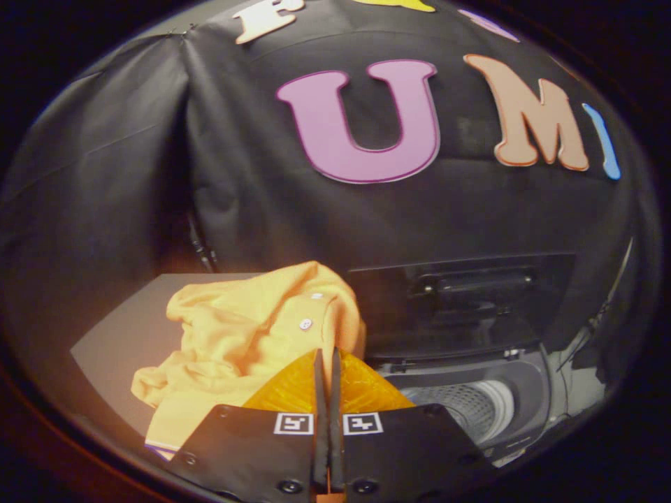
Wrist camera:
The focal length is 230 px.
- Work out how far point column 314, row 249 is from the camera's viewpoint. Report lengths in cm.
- 50.8 cm
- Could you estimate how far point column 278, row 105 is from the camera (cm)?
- 34.3 cm
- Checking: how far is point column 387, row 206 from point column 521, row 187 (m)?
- 0.273 m
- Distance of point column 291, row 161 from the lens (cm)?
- 41.0 cm
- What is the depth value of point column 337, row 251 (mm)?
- 494 mm
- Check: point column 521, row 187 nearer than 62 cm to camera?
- yep
